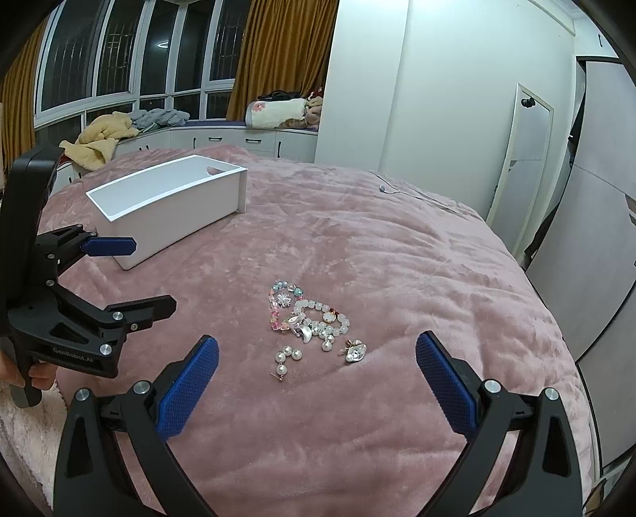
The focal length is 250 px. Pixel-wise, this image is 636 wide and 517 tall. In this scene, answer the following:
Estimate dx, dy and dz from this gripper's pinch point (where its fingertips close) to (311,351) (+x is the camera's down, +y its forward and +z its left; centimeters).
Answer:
(6.6, 14.5, 1.0)

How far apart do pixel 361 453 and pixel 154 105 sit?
3215 millimetres

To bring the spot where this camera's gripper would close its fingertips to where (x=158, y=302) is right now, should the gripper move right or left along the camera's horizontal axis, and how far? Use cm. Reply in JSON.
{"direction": "left", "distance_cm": 10.8}

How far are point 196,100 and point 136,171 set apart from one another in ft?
6.889

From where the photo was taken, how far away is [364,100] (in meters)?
1.116

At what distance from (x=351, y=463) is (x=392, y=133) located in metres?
1.453

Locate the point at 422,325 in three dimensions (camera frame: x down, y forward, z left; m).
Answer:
(0.083, 0.305, -0.143)

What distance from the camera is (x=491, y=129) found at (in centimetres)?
106.1

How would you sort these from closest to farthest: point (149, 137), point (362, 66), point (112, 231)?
1. point (112, 231)
2. point (362, 66)
3. point (149, 137)

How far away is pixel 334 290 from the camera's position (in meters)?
0.358

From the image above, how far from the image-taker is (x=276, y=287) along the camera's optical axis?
13.72 inches

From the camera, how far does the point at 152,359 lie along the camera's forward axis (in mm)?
218

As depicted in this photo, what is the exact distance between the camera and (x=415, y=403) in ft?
0.711

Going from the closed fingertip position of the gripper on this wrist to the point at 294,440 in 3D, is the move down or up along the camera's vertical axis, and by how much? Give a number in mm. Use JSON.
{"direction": "down", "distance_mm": 130}

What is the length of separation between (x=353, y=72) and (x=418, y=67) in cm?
38.3

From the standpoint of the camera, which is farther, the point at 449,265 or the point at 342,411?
the point at 449,265

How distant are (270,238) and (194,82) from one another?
281.9 cm

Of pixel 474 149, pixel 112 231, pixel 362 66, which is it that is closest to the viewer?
pixel 112 231

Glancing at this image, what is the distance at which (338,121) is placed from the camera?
1212mm

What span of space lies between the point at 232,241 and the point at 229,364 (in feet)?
0.770

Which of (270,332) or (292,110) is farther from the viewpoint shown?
(292,110)

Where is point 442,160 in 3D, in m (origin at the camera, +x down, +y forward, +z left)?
(-0.634, 1.246, -0.751)

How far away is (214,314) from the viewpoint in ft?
0.950

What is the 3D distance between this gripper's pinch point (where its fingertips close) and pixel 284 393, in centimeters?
14.3

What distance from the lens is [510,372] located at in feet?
0.730

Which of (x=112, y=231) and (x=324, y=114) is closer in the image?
(x=112, y=231)

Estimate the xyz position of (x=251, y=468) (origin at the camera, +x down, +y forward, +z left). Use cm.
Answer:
(18.4, 15.8, 6.1)
